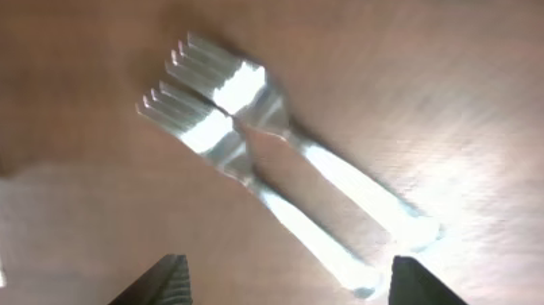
For the fingers to line up with the fork located at column 191, row 119, the hand should shift 5.1 centimetres left.
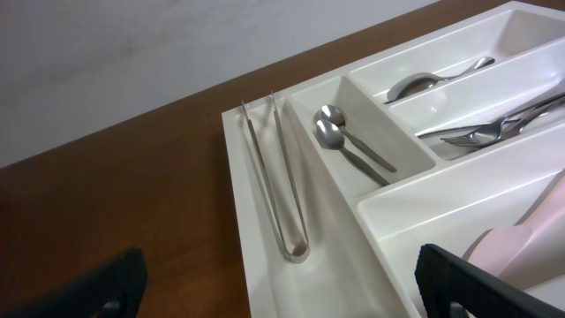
For the fingers to line up with the steel spoon located at column 332, row 114, the hand should shift 6.7 centimetres right.
